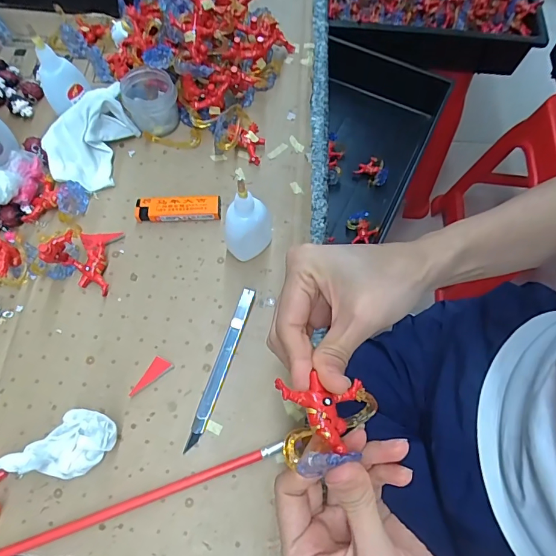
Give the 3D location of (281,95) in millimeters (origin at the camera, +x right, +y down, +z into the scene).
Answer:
(4, -210, 472)

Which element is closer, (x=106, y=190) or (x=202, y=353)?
(x=202, y=353)

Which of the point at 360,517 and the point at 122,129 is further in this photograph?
the point at 122,129

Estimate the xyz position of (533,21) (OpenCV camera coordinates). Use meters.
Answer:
(0.491, -0.493, 0.788)

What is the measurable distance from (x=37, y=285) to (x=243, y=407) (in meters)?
0.22

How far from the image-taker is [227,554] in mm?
294

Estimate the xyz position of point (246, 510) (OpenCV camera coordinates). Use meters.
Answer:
(-0.024, 0.174, 0.306)

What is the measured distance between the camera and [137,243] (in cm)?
39.5

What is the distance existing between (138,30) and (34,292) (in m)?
0.32

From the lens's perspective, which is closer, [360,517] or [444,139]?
[360,517]

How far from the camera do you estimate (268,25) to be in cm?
46.4

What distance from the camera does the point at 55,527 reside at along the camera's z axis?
0.30m

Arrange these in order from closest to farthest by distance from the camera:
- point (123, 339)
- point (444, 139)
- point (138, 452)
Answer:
point (138, 452), point (123, 339), point (444, 139)

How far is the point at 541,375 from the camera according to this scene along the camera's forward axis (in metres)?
0.31

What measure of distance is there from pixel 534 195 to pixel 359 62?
597 millimetres

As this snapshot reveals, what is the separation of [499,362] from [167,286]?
32.4 cm

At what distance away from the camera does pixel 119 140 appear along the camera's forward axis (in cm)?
43.9

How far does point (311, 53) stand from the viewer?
50.4 cm

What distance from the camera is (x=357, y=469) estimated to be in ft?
0.66

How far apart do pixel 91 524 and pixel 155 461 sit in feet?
0.19

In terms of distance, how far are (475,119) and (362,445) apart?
132.4 centimetres

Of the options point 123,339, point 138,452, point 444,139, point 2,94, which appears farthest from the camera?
point 444,139

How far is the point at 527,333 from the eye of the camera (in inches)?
15.67
